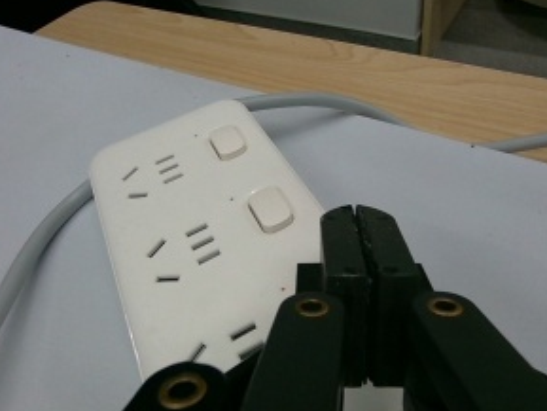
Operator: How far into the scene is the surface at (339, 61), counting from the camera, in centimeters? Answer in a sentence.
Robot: The distance from the camera to the surface at (339, 61) is 28.3 cm.
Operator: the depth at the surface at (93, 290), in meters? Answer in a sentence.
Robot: The camera is separated from the surface at (93, 290) by 0.170 m.
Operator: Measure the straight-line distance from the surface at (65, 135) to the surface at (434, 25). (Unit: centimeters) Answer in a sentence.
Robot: The straight-line distance between the surface at (65, 135) and the surface at (434, 25) is 129.3 cm.
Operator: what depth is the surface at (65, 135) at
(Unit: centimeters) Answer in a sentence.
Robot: The range from the camera to the surface at (65, 135) is 24.7 cm.
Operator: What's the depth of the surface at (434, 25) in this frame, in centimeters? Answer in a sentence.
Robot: Looking through the camera, the surface at (434, 25) is about 125.1 cm away.
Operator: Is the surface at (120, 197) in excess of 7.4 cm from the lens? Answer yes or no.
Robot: yes
